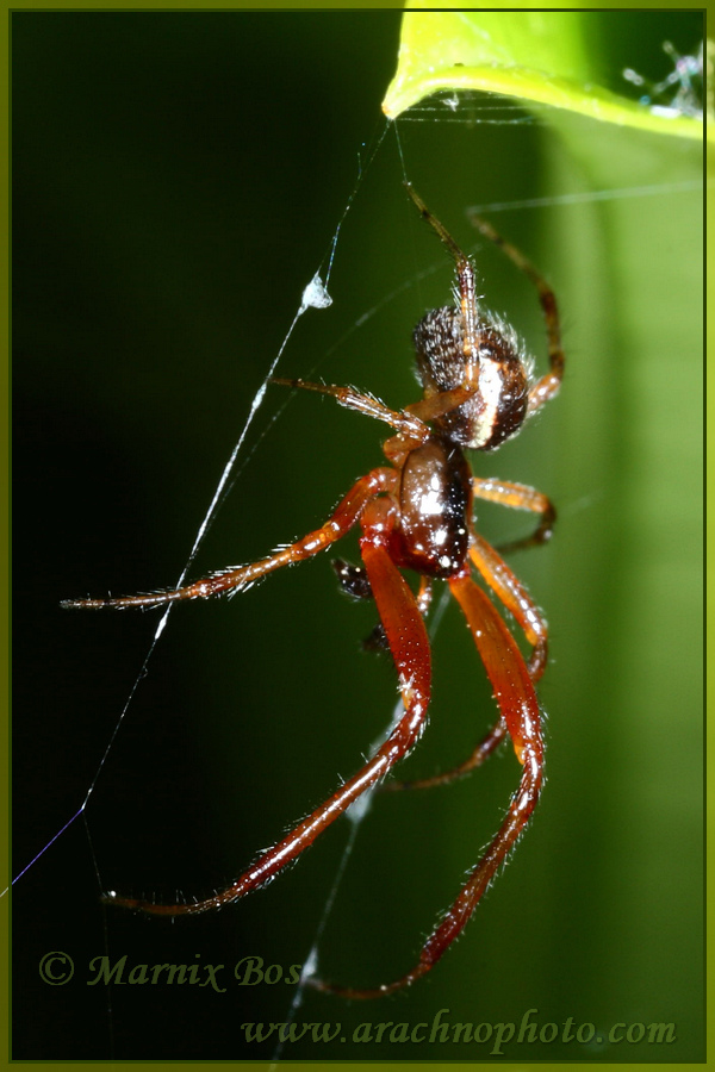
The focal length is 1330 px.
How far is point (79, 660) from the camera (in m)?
0.02
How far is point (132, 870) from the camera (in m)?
0.02
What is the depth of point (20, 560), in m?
0.02
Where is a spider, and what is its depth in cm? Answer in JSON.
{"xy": [427, 547], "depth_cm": 2.4}
